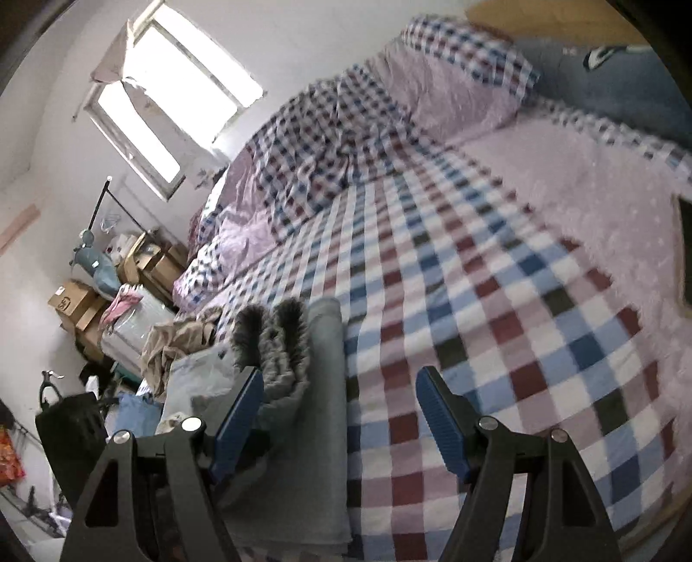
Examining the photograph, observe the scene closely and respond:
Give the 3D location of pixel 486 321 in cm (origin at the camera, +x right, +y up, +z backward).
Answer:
(11.6, -1.8, -19.1)

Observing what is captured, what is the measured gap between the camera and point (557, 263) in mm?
171

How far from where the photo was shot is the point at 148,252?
1.360 metres

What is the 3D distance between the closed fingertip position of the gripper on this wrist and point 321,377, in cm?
12.4

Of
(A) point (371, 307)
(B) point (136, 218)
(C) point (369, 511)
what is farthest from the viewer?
(B) point (136, 218)

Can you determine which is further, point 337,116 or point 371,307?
point 337,116

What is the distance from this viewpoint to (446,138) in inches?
21.06

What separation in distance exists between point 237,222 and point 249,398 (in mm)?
909

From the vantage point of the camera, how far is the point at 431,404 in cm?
9.0

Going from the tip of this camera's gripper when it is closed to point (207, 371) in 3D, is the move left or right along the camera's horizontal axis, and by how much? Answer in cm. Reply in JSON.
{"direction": "left", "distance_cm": 19.0}

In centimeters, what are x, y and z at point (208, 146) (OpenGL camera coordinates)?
(-70.6, 82.1, -112.5)

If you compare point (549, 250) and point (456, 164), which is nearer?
point (549, 250)

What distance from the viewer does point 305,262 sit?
1.662 ft

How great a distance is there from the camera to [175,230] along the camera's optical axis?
1.515m

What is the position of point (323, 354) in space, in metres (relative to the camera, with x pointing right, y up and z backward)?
(-0.017, -0.055, -0.268)

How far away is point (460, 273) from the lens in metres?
0.257

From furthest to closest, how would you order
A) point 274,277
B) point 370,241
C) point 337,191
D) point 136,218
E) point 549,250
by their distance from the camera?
point 136,218, point 337,191, point 274,277, point 370,241, point 549,250

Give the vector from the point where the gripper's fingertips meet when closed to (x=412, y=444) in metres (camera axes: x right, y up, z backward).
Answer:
(0.052, -0.070, -0.042)

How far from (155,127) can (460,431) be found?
65.49 inches

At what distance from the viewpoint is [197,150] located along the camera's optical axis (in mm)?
1067

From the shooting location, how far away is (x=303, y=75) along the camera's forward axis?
927 millimetres

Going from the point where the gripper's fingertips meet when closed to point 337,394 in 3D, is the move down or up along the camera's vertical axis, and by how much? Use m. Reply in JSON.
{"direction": "down", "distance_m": 0.047}

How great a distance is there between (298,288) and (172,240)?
160.0cm

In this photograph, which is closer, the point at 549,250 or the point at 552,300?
the point at 552,300

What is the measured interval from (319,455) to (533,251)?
0.263 metres

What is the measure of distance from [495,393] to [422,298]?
0.132 meters

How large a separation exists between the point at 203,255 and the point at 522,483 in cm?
108.4
